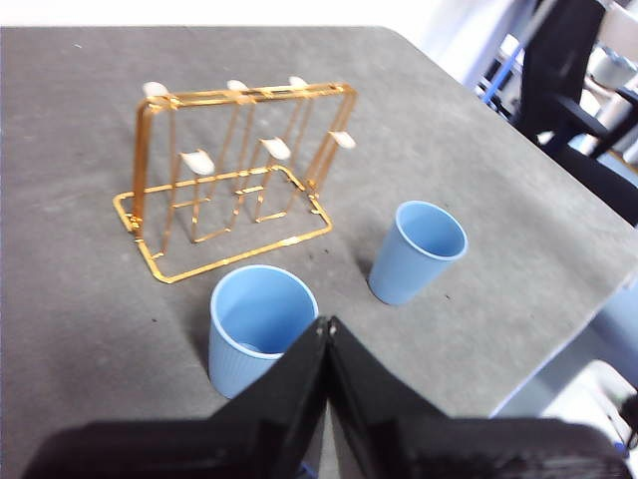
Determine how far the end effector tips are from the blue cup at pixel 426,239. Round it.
39cm
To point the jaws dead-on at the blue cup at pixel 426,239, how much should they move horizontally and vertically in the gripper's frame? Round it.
11cm right; 10cm down
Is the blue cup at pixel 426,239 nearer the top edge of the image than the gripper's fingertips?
yes
